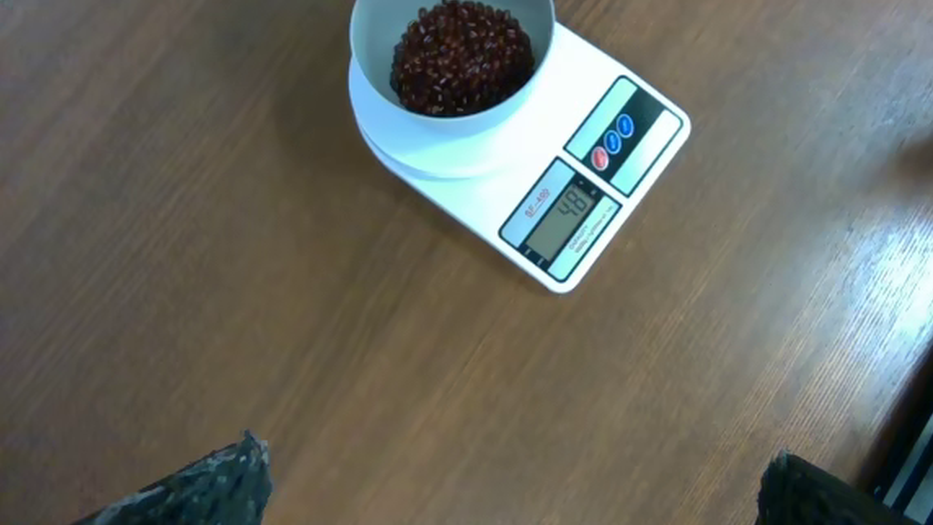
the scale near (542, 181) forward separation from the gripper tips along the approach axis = 28.0 cm
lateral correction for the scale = 1.3 cm to the right
